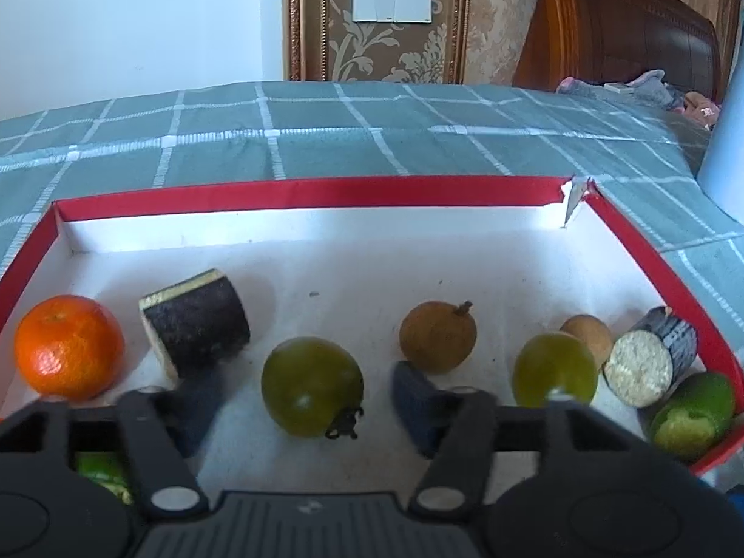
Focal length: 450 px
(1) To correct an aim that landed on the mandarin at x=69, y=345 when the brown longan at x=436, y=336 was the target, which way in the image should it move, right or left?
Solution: right
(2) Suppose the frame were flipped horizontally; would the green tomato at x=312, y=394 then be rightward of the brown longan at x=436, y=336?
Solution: yes
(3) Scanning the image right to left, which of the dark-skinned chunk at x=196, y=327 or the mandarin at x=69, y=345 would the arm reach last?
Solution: the mandarin
